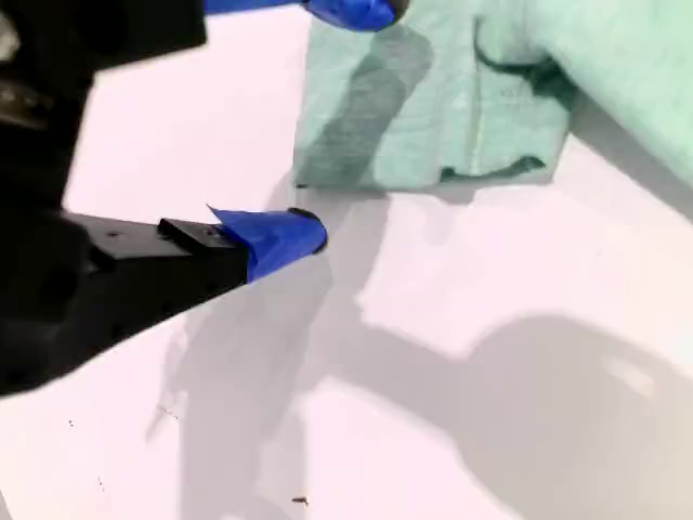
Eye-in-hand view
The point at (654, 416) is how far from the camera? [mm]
About 84 mm.
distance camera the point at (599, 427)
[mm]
That's 88 mm.
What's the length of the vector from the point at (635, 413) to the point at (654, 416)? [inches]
They're about 0.1 in apart.
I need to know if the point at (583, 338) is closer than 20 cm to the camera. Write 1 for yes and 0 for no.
1
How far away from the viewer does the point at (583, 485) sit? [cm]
Somewhere near 8.9 cm.
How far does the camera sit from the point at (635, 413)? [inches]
The point at (635, 413) sits about 3.4 in away.
